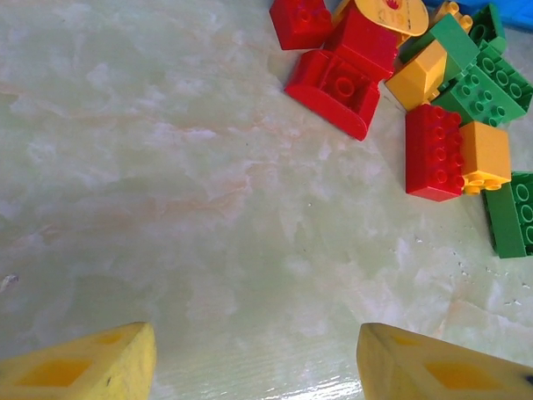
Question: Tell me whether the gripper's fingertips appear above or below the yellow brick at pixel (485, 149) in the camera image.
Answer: below

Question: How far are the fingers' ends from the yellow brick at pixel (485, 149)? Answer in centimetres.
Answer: 22.6

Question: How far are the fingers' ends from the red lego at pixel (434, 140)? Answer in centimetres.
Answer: 20.5

